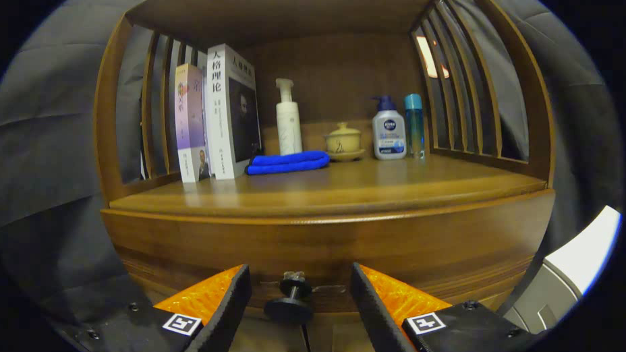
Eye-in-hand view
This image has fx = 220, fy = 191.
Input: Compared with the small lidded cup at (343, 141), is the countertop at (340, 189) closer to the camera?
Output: Yes
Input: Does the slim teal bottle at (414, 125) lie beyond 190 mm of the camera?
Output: Yes
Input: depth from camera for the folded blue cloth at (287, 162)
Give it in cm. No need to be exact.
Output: 36
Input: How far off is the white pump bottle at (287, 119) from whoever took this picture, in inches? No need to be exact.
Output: 16
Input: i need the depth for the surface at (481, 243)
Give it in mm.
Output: 142
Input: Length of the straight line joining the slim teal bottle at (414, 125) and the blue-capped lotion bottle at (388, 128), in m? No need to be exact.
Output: 0.06
